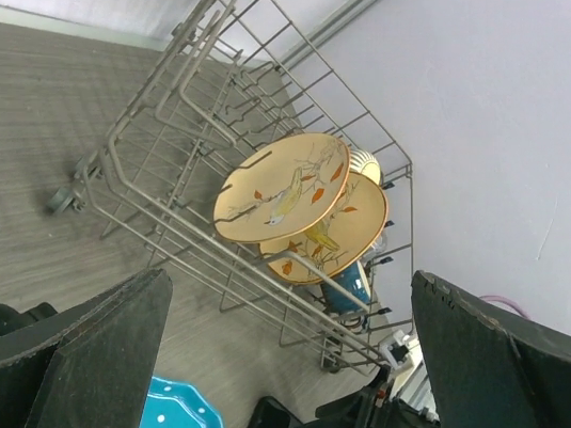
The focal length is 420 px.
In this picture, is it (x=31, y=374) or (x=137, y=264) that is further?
(x=137, y=264)

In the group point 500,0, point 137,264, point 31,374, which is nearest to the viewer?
point 31,374

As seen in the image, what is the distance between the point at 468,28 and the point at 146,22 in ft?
1.82

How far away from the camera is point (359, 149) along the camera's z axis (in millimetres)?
757

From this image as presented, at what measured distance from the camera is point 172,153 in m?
0.61

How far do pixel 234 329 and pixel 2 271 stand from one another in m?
0.28

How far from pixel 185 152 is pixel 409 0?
529mm

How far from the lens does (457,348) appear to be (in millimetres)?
105

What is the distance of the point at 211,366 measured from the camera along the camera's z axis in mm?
525

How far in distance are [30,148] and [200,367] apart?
317 millimetres

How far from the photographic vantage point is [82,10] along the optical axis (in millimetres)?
602

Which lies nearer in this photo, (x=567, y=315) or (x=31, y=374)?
(x=31, y=374)

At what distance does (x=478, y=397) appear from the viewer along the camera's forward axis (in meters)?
0.09

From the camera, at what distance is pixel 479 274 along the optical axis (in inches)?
31.53

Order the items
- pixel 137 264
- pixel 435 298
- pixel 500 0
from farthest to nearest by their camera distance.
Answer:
pixel 500 0, pixel 137 264, pixel 435 298

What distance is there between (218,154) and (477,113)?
47.8 centimetres

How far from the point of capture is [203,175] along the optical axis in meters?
0.64

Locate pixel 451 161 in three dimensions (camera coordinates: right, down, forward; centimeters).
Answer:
(32.2, -10.1, 80.0)

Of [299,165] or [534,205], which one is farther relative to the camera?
[534,205]

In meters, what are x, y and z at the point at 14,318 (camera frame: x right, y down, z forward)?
(-0.144, 0.056, 0.223)

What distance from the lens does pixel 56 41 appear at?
54.6cm

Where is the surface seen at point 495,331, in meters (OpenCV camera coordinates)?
(0.044, 0.025, 0.085)

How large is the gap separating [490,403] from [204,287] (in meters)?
0.51
